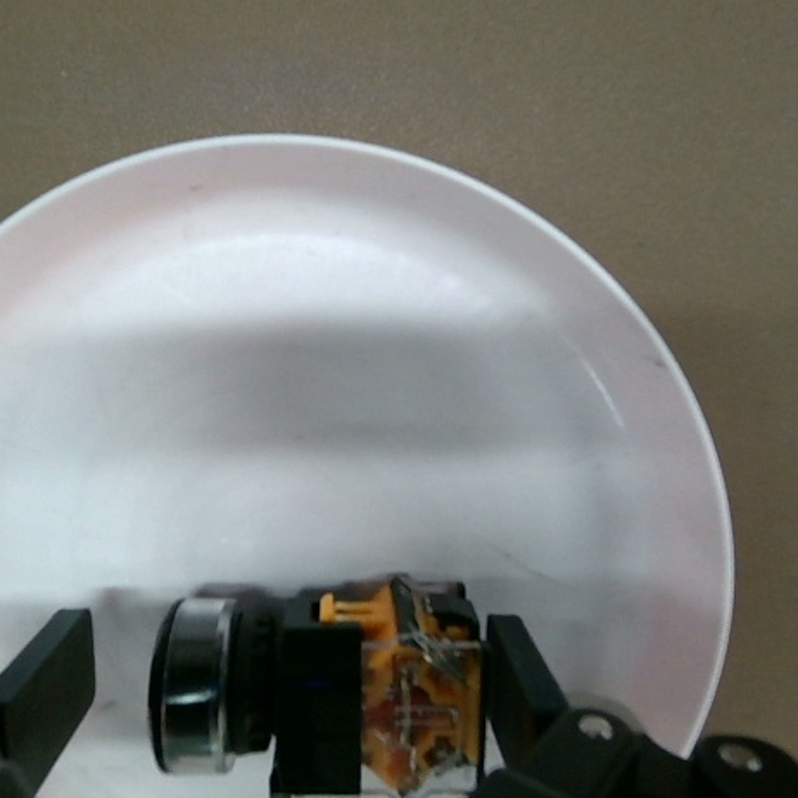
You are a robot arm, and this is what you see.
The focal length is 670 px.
Which way and how far, horizontally and vertically, to line the fingers up with the plate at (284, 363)?
Answer:
left 2 millimetres / up 66 millimetres
Tell me how far into the scene the plate sits, measured from the camera.
Answer:
149 millimetres
